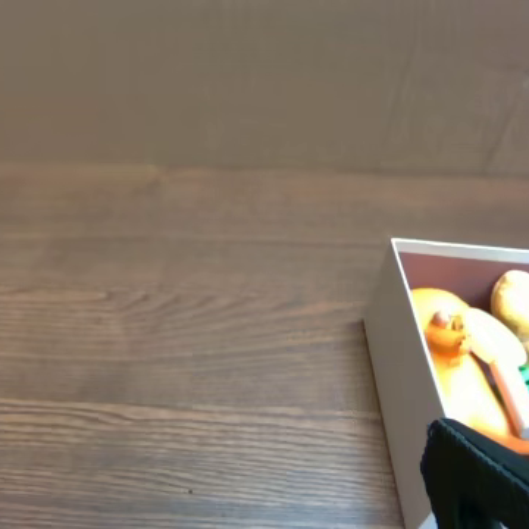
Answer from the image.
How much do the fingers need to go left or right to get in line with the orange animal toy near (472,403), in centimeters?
17.6cm to the right
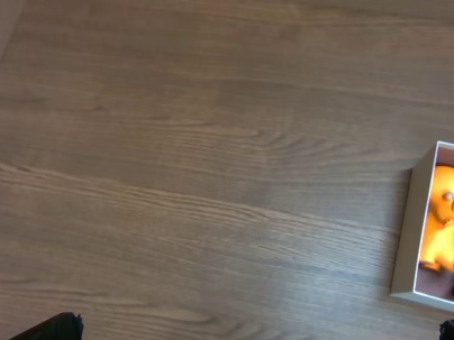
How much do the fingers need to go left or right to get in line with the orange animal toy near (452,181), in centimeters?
24.4cm to the right
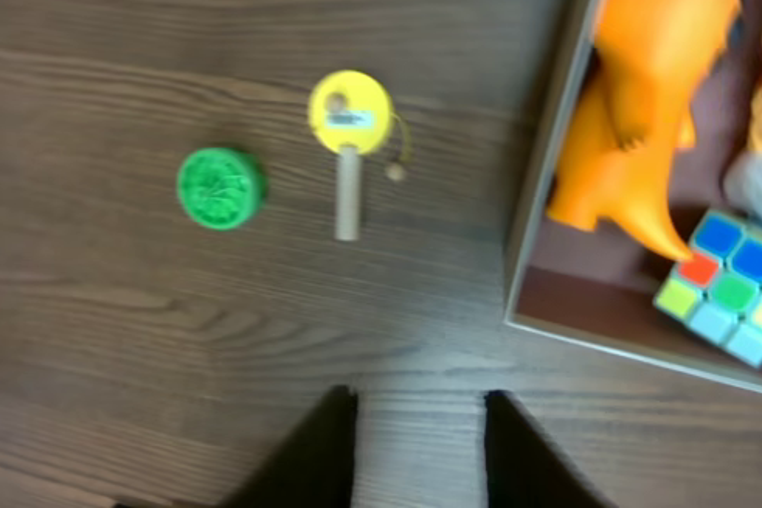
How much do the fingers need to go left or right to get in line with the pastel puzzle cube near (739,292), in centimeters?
15.4cm to the right
